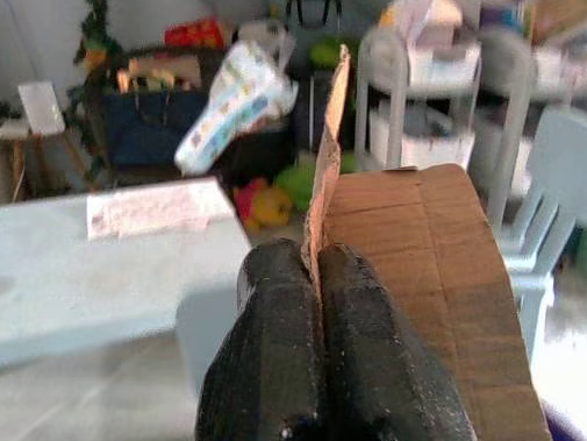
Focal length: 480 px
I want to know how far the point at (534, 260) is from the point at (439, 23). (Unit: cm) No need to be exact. Approx. 69 cm.
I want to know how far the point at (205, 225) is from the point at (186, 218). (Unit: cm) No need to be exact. Approx. 5 cm.
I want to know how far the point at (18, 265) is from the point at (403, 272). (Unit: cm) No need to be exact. Approx. 93 cm.
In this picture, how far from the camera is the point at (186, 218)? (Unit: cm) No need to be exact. Approx. 104 cm.
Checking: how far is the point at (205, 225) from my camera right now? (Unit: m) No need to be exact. Approx. 1.01 m.
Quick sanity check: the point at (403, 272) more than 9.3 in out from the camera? No.
